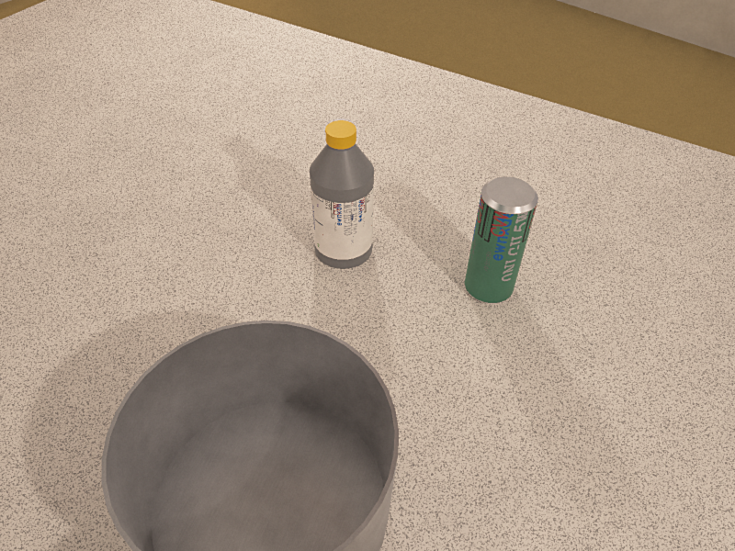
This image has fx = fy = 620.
Query: i need the depth for the point at column 383, row 505
In cm, please. Just the number.
Result: 40.3
Query: Which of the bottle at column 342, row 199 or the point at column 152, row 39 is the shorter distance from the camera?
Result: bottle at column 342, row 199
Query: depth from camera for the point at column 351, row 438
In cm, please. Just the number.
Result: 54.4
Query: Which object lies further away from the lens, the point at column 148, row 386 or the point at column 491, row 241?
Result: point at column 491, row 241
